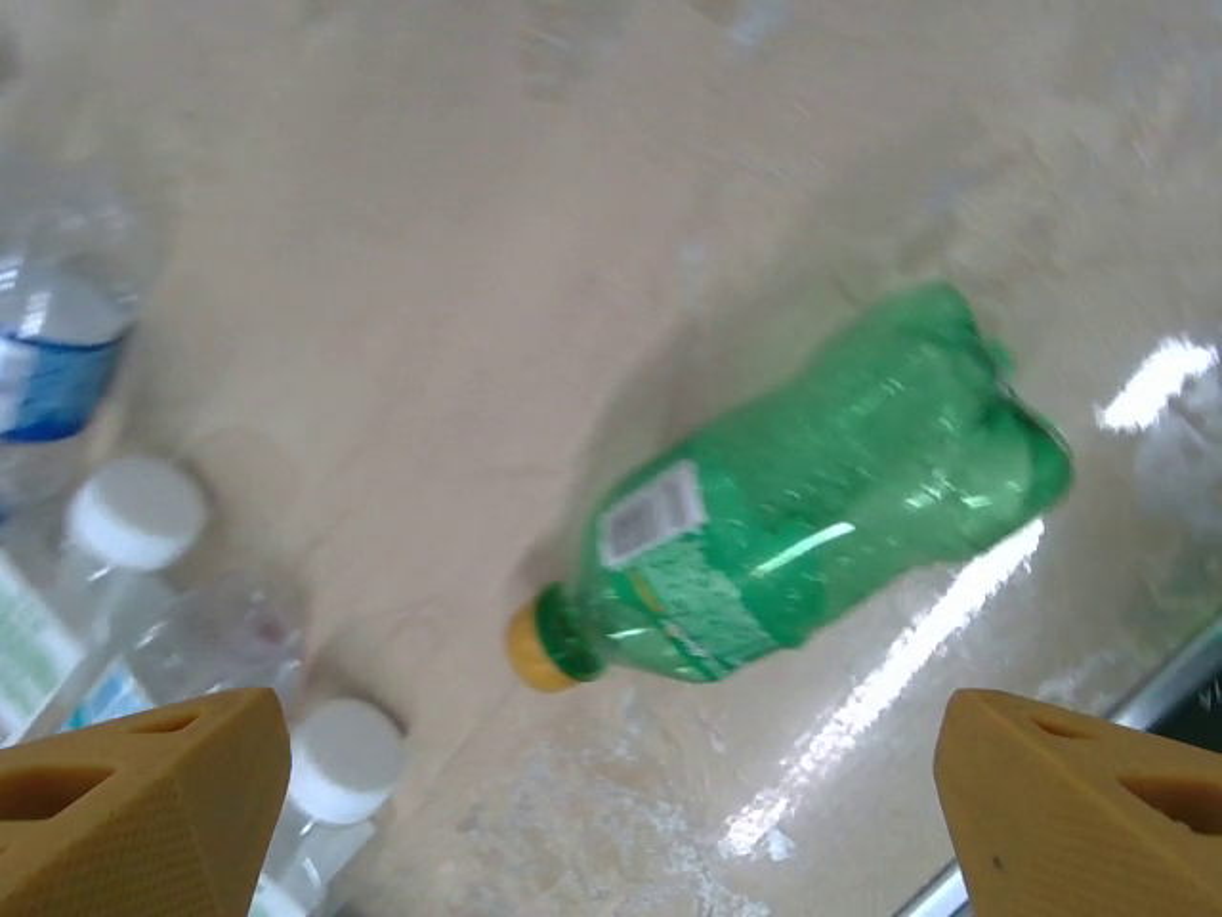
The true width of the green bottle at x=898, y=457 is 2.2 in.
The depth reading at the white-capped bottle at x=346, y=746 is 10.2 in.
